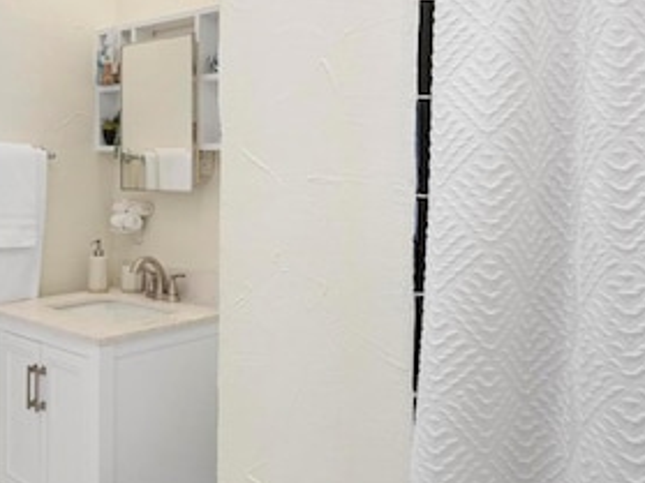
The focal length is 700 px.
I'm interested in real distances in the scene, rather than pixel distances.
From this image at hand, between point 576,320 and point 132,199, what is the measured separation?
2157 millimetres

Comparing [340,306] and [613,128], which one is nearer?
[613,128]

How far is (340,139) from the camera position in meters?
0.73

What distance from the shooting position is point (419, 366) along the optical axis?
25.6 inches

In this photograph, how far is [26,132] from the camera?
2274mm

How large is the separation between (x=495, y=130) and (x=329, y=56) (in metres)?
0.24

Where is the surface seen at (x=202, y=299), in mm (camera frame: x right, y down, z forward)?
(-413, 192, 2341)

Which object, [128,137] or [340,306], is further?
[128,137]

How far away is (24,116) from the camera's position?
7.43 feet

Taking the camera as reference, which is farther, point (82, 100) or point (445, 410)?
point (82, 100)

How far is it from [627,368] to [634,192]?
0.40ft

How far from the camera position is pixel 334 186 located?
0.73m

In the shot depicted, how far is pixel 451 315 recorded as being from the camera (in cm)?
57

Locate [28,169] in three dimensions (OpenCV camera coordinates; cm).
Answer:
(-97, -24, 219)

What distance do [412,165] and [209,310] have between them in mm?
1620

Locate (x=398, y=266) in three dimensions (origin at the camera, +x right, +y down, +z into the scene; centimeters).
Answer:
(7, 2, 69)

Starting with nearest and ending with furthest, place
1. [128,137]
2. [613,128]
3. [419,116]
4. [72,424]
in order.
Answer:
[613,128] → [419,116] → [72,424] → [128,137]

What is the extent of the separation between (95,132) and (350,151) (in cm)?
202

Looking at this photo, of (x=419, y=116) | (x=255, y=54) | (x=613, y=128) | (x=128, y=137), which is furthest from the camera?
(x=128, y=137)

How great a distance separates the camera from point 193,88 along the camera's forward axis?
222cm

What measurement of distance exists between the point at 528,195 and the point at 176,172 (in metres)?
1.83

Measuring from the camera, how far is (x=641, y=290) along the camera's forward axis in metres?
0.51

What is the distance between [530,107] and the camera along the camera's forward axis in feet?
1.84
